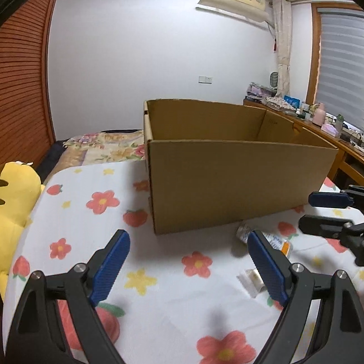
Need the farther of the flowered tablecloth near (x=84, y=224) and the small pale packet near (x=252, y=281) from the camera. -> the flowered tablecloth
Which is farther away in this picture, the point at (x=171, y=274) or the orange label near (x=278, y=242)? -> the orange label near (x=278, y=242)
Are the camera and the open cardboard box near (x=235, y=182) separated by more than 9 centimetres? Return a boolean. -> true
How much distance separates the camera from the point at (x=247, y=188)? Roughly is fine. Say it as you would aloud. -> nineteen centimetres
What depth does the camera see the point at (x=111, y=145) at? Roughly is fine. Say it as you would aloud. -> one hundred seven centimetres
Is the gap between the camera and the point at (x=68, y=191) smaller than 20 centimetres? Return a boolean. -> false
